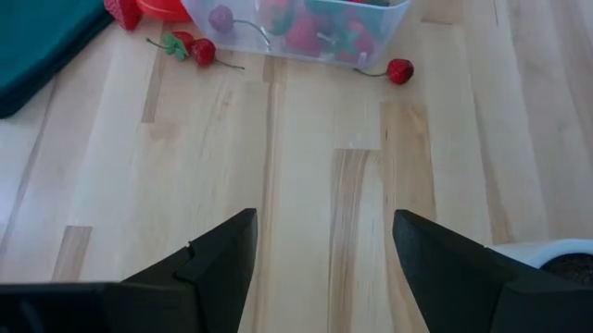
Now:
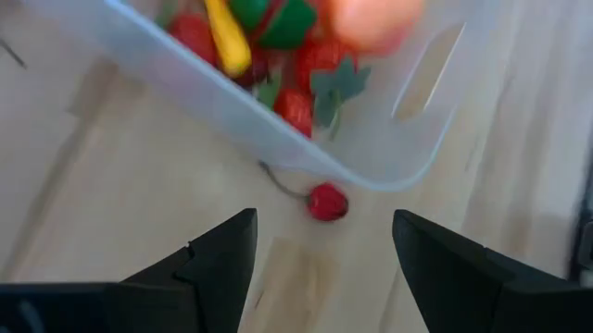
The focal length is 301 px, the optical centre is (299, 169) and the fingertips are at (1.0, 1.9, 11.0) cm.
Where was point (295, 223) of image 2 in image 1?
[386, 91]
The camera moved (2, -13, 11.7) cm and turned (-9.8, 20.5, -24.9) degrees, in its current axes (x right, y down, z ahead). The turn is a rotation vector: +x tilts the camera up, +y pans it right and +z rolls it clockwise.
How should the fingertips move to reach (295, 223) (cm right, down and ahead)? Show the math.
Match in image 1: (386, 91)
Lens distortion: small
Without the rotation = (386, 91) rotated by (9.8, -20.5, 24.9) degrees = (316, 62)
Parallax in y = 62 - 223 = -161 px
Pixels from centre = 62 - 169 = -107 px
Depth = (focal length · move down - pixels from centre · move ahead) / parallax = (301 · (-13) - (-107) · 11.7) / (-161) = (-3913 - (-1251.9)) / (-161) = -2661.1 / (-161) = 16.5 cm
Right of the camera = (x - centre x) · depth / focal length = (295 - 299) · 16.5 / 301 = -0.2 cm
Down from the camera = (y - centre y) · depth / focal length = (223 - 169) · 16.5 / 301 = 3.0 cm
From the fingertips = (right, down, depth) - fingertips = (-0.2, 3.0, 16.5) - (1.0, 1.9, 11.0) = (-1.2, 1.1, 5.5) cm
Between the fingers? no
